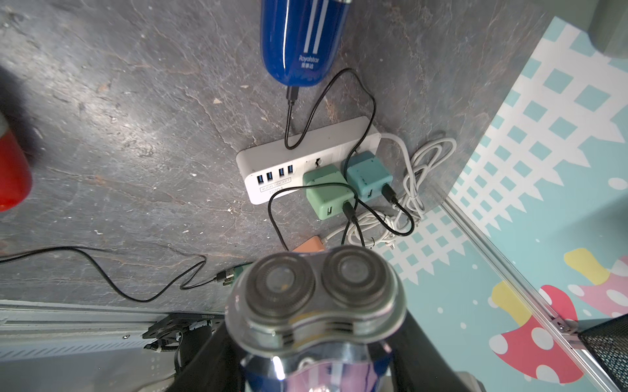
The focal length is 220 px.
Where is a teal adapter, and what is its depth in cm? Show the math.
Pixel: (369, 176)
Edge pixels: (351, 157), (381, 193)
Size in the image = √((381 − 351)² + (193 − 157)²) = 47 px
Physical size ≈ 5.0 cm
Depth = focal length × physical size / size in the image = 220 × 5.0 / 47 = 23.4 cm
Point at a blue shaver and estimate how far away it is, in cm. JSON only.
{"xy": [302, 25], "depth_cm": 13.1}
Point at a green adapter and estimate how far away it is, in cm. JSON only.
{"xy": [325, 198], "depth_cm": 21.7}
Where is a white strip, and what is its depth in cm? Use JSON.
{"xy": [315, 52], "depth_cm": 14.6}
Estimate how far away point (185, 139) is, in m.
0.18
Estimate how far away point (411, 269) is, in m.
0.74
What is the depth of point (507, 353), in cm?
59.2
